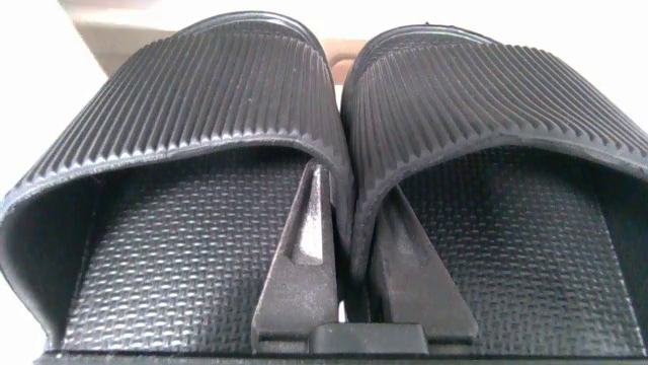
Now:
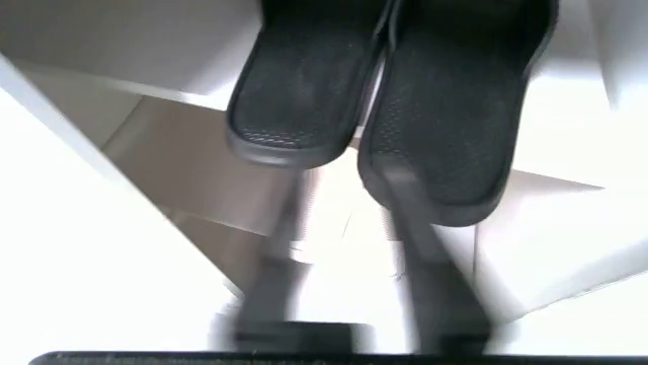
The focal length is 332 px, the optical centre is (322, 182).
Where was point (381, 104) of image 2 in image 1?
moved
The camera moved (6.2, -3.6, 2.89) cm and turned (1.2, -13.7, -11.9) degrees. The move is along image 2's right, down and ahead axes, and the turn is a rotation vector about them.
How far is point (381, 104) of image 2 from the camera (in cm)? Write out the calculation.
In image 1: it moved, so can't triangulate
Depth ≈ 20.9 cm
